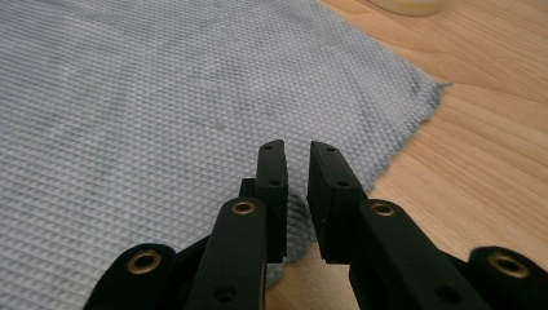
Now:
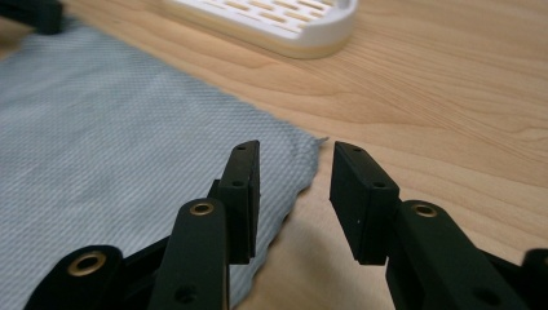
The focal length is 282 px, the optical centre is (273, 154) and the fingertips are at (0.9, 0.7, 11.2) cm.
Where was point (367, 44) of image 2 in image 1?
[462, 13]
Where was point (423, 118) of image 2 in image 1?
[518, 89]
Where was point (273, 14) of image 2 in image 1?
out of view
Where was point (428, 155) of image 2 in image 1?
[523, 123]
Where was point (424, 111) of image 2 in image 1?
[519, 83]
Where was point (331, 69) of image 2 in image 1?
[427, 28]
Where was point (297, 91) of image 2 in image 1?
[395, 42]
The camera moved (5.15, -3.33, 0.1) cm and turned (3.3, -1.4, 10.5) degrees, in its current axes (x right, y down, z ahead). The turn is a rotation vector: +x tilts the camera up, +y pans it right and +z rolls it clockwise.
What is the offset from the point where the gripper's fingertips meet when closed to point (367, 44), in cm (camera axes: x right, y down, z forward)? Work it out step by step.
In image 1: (462, 13)
Lens distortion: small
Corrected for the turn = (462, 13) rotated by (-3.3, 1.4, -10.5) degrees = (439, -1)
Parallax in x = 439 - 367 = 72 px
Pixels from centre = 439 - 273 = 166 px
Depth = (focal length * move right - pixels from centre * move ahead) / parallax = (282 * 5.15 - 166 * 0.1) / 72 = (1452.3 - 16.6) / 72 = 1435.7 / 72 = 19.9 cm
Right of the camera = (x - centre x) * depth / focal length = (367 - 273) * 19.9 / 282 = 6.6 cm
Down from the camera = (y - centre y) * depth / focal length = (44 - 154) * 19.9 / 282 = -7.8 cm
From the fingertips = (right, down, depth) - fingertips = (6.6, -7.8, 19.9) - (0.9, 0.7, 11.2) = (5.7, -8.5, 8.7) cm
Is that point where the fingertips would close? no
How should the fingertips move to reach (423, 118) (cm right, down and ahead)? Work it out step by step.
In image 1: (518, 89)
Lens distortion: small
Corrected for the turn = (518, 89) rotated by (-3.3, 1.4, -10.5) degrees = (512, 60)
Parallax in x = 512 - 423 = 89 px
Pixels from centre = 512 - 273 = 239 px
Depth = (focal length * move right - pixels from centre * move ahead) / parallax = (282 * 5.15 - 239 * 0.1) / 89 = (1452.3 - 23.9) / 89 = 1428.4 / 89 = 16.0 cm
Right of the camera = (x - centre x) * depth / focal length = (423 - 273) * 16.0 / 282 = 8.5 cm
Down from the camera = (y - centre y) * depth / focal length = (118 - 154) * 16.0 / 282 = -2.0 cm
From the fingertips = (right, down, depth) - fingertips = (8.5, -2.0, 16.0) - (0.9, 0.7, 11.2) = (7.6, -2.7, 4.8) cm
Is that point where the fingertips would close? no
